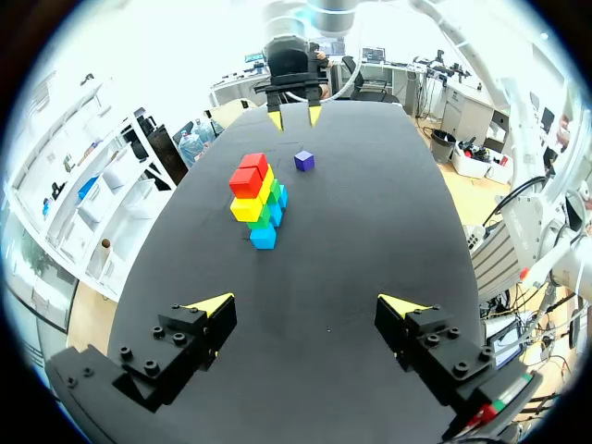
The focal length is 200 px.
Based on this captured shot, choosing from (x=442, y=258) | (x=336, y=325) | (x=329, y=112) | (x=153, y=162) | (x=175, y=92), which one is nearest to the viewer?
(x=336, y=325)

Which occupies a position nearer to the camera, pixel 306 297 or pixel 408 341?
pixel 408 341

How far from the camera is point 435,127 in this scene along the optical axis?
1.86m

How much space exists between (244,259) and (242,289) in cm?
5.2

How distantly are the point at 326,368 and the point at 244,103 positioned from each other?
5.776 ft

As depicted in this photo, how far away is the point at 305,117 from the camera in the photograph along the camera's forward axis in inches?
23.44

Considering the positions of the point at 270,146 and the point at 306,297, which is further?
the point at 270,146

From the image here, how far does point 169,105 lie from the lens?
1650 mm

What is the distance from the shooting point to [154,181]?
1449 millimetres

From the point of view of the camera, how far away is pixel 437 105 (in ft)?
5.88

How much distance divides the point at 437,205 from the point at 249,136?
22.13 inches

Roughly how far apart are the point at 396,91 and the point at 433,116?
2.041ft

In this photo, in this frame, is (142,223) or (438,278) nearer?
(438,278)

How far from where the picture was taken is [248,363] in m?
0.20

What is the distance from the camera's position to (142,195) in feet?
3.94

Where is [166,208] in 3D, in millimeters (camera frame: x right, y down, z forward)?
(-360, -46, 415)

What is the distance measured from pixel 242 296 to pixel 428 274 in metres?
0.28

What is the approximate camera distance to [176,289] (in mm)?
277

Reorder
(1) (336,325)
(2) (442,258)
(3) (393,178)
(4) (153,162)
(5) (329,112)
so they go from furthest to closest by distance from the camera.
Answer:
1. (4) (153,162)
2. (5) (329,112)
3. (3) (393,178)
4. (2) (442,258)
5. (1) (336,325)

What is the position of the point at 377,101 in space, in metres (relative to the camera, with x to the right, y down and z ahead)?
(0.695, -1.191, 1.483)

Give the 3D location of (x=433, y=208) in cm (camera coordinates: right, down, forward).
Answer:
(23.9, -3.3, 30.6)

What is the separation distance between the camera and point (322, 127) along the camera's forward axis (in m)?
0.53

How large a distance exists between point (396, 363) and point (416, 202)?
0.28 metres
